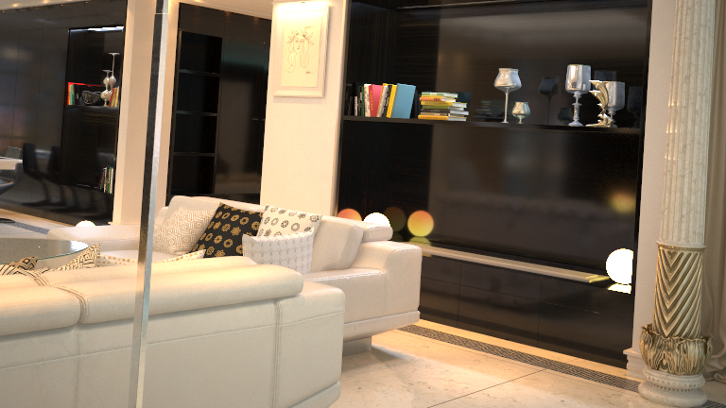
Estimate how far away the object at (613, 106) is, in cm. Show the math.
Edge pixels: (613, 81), (611, 126)
Real size ≈ 29.2 cm
Size in pixels = sqrt((613 - 611)^2 + (126 - 81)^2) = 45 px
Focal length ≈ 840 px
Depth = focal length * real size / size in pixels = 840 * 29.2 / 45 = 545.1 cm
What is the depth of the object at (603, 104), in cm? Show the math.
Edge pixels: (602, 81), (599, 126)
Real size ≈ 28.2 cm
Size in pixels = sqrt((602 - 599)^2 + (126 - 81)^2) = 45 px
Depth = focal length * real size / size in pixels = 840 * 28.2 / 45 = 526.4 cm
